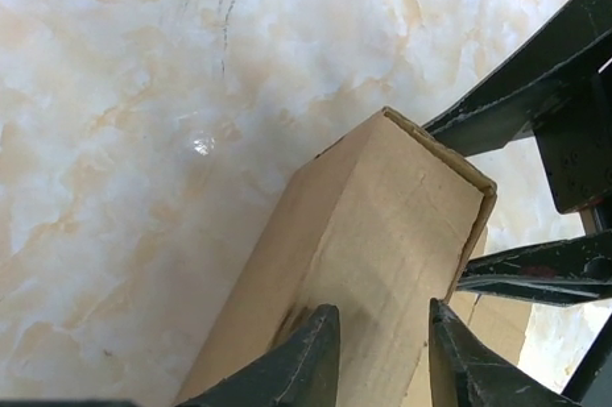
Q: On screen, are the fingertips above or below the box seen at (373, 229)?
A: below
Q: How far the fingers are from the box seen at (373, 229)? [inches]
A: approximately 1.1 inches
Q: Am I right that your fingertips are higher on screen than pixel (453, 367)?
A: yes
